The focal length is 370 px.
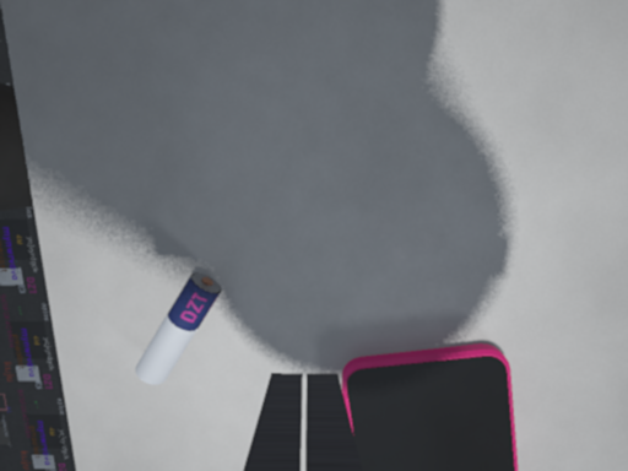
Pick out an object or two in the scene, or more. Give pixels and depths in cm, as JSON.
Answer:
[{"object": "battery", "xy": [178, 329], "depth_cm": 15.1}]

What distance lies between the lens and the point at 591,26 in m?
0.13

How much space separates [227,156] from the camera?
0.15 metres

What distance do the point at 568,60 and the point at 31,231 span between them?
4.500ft

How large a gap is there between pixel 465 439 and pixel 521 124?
0.429 ft

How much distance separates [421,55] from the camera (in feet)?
0.46

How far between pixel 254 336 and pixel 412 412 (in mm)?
75

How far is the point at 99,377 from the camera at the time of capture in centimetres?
17.4

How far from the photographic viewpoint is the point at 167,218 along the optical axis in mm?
159

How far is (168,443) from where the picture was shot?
178mm

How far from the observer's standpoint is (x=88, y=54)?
149mm

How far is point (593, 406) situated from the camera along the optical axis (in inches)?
6.26

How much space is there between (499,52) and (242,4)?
0.324 ft

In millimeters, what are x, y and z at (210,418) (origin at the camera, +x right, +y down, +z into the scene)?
(-49, 86, 174)

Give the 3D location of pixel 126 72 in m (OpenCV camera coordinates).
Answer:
(-0.075, -0.065, 0.149)
